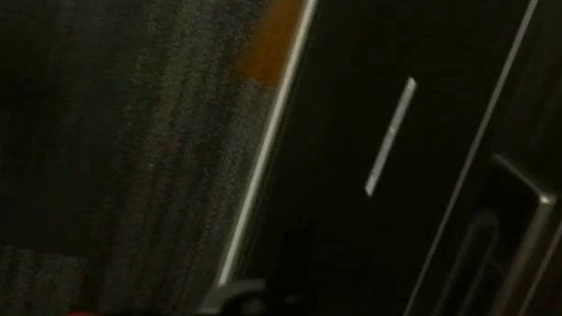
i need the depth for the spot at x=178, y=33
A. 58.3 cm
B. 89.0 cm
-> B
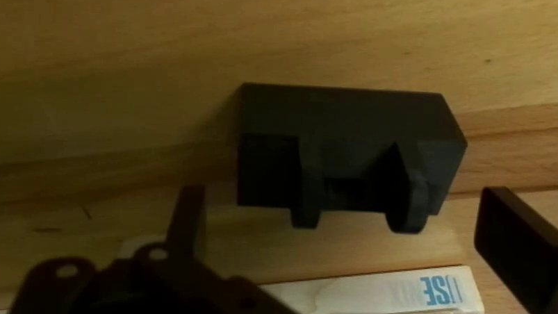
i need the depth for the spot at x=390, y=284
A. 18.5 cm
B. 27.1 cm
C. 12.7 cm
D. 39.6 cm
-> B
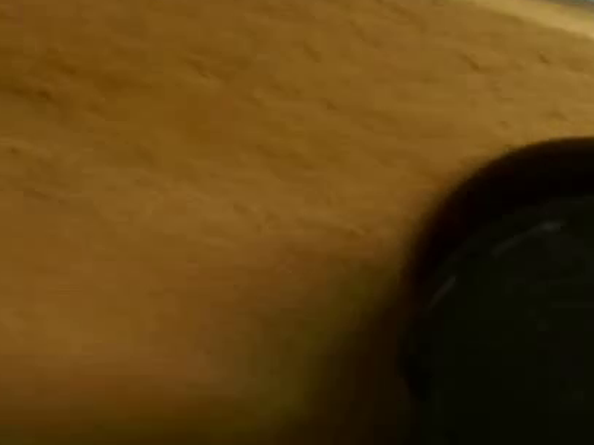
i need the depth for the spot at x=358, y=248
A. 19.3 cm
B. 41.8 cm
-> A
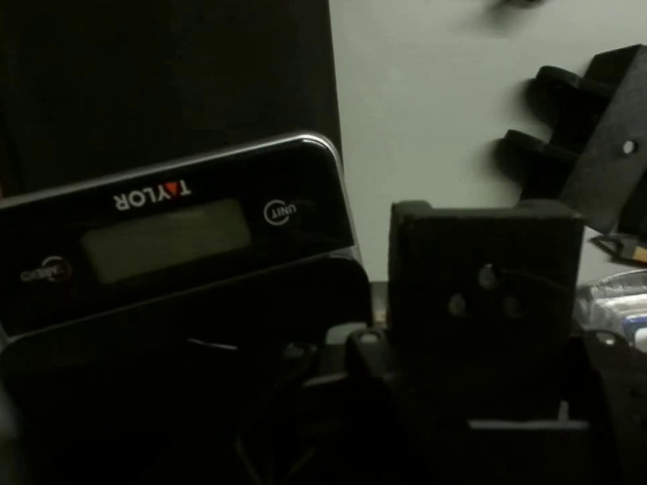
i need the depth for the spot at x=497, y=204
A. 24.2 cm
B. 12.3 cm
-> A
